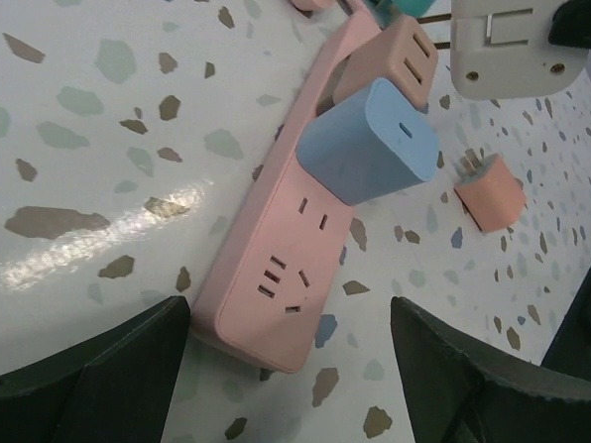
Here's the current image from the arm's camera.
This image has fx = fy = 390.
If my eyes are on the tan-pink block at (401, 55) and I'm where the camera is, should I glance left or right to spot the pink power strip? left
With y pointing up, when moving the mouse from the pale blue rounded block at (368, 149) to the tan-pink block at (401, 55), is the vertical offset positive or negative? positive
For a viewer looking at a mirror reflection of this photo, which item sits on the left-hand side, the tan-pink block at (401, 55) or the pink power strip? the tan-pink block
